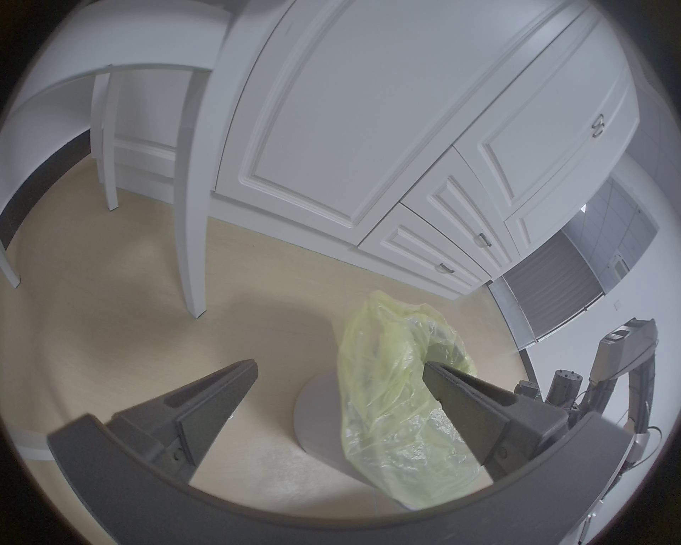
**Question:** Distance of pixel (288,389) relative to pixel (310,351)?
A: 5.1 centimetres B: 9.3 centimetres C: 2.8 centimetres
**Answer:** B

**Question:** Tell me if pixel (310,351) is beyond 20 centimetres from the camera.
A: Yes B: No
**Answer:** A

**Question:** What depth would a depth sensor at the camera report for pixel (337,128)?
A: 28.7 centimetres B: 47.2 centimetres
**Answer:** A

